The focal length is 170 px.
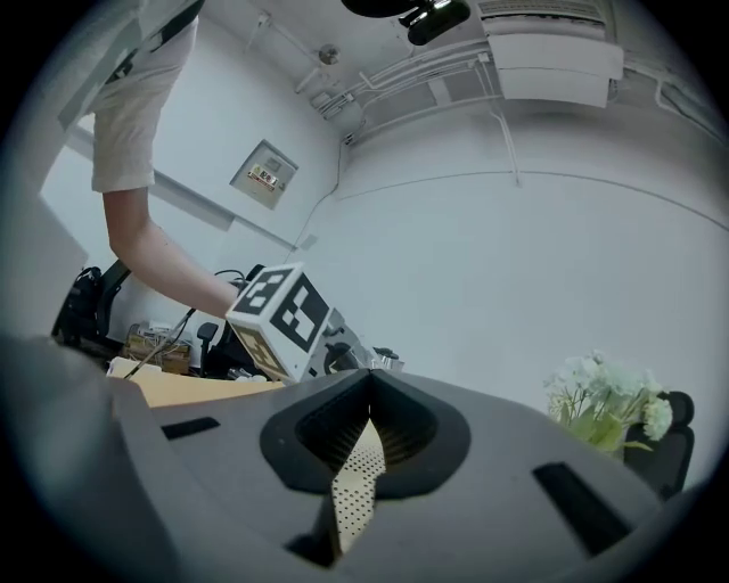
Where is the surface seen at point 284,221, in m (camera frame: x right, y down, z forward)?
(-0.738, -0.603, 1.422)

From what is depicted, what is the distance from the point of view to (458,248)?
780 millimetres

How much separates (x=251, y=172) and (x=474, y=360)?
1.940 meters

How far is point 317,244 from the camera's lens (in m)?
1.544

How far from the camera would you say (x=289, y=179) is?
136.5cm

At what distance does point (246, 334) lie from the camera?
0.121 meters

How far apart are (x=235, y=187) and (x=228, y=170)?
5.98 inches

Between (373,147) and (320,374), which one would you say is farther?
(373,147)

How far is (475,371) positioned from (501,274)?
1.390ft

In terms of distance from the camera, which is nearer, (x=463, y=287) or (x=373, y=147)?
(x=463, y=287)

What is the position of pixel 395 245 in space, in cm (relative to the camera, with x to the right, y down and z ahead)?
(18.2, -25.6, 101.2)

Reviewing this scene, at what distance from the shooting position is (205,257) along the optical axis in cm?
103.9

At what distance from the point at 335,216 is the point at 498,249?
1.311m

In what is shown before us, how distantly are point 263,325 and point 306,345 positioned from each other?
0.151 feet

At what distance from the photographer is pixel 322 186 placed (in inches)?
63.31

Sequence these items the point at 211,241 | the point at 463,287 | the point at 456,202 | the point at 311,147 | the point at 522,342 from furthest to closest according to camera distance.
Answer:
the point at 311,147, the point at 211,241, the point at 456,202, the point at 463,287, the point at 522,342

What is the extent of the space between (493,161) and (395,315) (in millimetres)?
1107

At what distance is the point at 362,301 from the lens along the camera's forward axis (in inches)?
40.67

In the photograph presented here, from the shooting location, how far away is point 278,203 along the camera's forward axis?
53.09 inches

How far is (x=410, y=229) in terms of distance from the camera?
0.982 metres

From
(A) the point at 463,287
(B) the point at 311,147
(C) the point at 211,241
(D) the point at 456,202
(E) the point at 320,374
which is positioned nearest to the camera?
(E) the point at 320,374

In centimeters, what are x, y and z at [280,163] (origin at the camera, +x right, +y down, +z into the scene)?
(-76.4, -112.4, 126.2)
